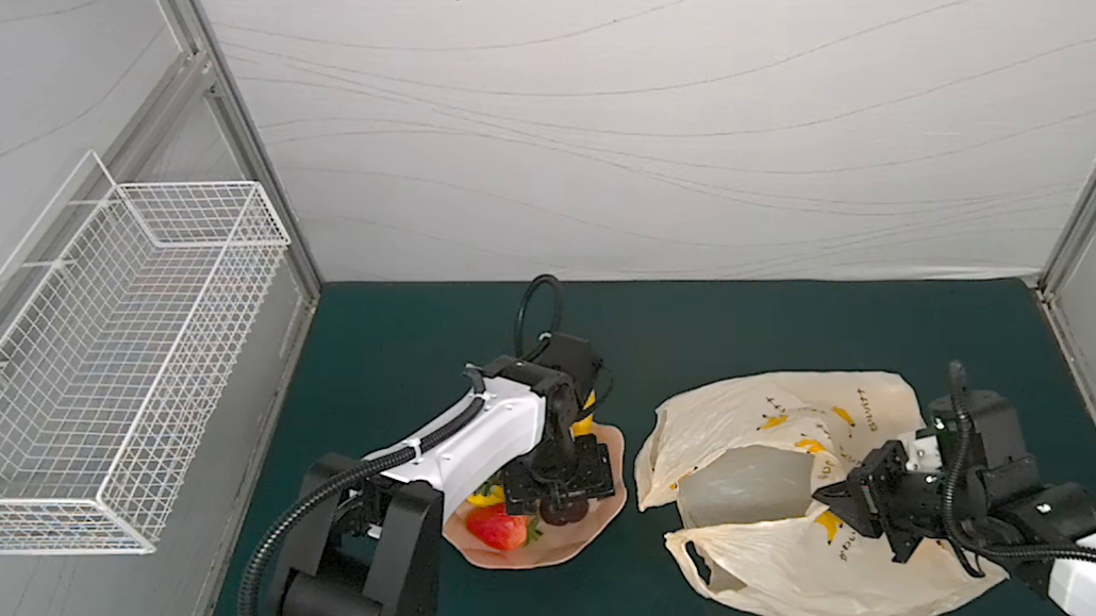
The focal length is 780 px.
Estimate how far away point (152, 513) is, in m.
0.599
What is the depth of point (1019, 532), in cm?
58.6
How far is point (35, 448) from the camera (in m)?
0.666
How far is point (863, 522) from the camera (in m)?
0.738
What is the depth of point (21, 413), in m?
0.657
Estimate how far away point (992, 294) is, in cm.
126.2
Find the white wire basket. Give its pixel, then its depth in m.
(73, 404), 0.700 m
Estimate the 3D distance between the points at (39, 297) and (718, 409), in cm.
68.2
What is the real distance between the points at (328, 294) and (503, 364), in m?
0.677
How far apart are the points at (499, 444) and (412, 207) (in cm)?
66.2
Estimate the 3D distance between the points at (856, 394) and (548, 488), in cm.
47.0
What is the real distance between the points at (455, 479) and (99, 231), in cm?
48.6
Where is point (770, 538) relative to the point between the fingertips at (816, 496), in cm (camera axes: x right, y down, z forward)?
-5.7, 3.1, -5.8
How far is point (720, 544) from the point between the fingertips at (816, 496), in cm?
12.6
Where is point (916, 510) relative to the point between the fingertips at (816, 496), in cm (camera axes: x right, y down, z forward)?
6.6, -0.9, -11.6
